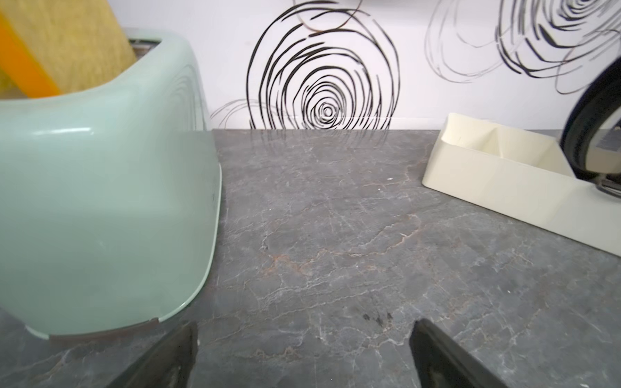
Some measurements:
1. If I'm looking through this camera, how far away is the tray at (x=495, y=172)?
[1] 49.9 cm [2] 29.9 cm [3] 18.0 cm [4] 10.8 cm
2
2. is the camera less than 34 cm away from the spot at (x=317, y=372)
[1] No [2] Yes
2
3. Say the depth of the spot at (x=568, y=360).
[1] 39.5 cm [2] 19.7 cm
2
